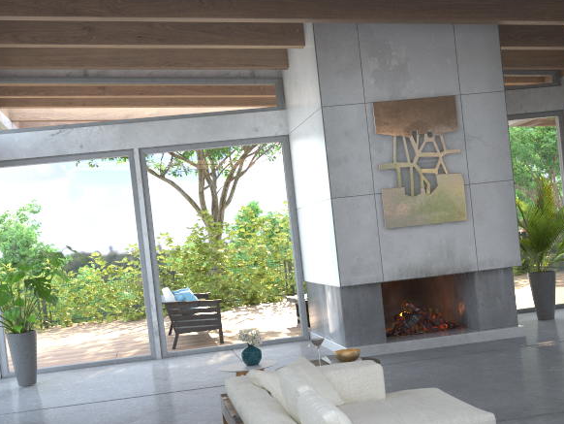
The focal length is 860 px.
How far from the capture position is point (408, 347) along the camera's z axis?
9184mm

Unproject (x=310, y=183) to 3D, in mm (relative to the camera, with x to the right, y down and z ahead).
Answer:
(334, -326, 10122)

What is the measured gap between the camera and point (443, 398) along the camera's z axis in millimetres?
4998

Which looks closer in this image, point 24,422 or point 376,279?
point 24,422

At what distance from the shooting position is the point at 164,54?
10502 mm

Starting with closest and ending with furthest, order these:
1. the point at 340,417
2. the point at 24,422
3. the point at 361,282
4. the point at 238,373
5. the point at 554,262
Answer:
the point at 340,417 → the point at 238,373 → the point at 24,422 → the point at 361,282 → the point at 554,262

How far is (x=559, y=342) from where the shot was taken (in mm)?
8651

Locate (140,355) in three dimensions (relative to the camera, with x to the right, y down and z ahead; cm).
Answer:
(-181, 183, 1084)

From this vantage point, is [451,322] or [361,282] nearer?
[361,282]

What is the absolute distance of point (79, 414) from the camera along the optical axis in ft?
24.3

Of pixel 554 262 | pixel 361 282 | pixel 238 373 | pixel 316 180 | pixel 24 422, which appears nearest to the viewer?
pixel 238 373

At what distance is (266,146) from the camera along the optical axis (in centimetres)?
1123

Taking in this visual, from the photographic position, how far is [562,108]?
11.8 m

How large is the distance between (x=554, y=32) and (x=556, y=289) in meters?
3.58

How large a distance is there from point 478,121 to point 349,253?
2019 mm

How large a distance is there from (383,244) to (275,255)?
90.7 inches

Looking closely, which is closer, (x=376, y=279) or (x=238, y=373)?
(x=238, y=373)

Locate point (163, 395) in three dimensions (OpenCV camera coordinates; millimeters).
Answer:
(-1115, 1720, 7968)

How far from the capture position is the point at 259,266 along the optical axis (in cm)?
1114

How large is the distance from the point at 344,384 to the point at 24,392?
5075 millimetres

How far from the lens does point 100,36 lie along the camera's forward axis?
930 cm

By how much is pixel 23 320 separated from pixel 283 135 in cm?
404

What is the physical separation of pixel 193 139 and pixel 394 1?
3434 millimetres
